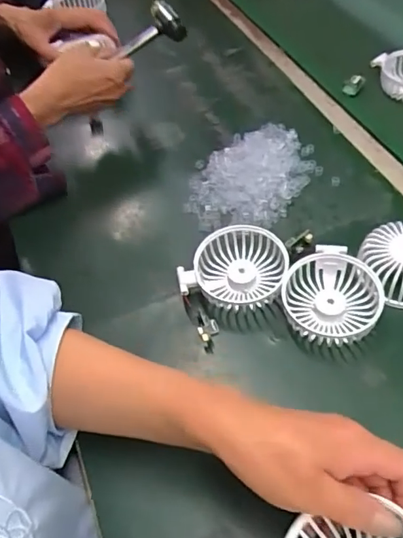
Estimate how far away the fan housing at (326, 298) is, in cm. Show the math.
Opposite edges: (281, 298), (385, 298)
True size ≈ 9.6 cm
Apparent size = 385 - 281 = 104 px
Focal length ≈ 500 px
Distance from the camera = focal length · true size / apparent size = 500 · 9.6 / 104 = 46.2 cm
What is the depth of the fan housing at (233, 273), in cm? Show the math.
Opposite edges: (176, 268), (288, 268)
True size ≈ 11.0 cm
Apparent size = 288 - 176 = 112 px
Distance from the camera = focal length · true size / apparent size = 500 · 11.0 / 112 = 49.1 cm
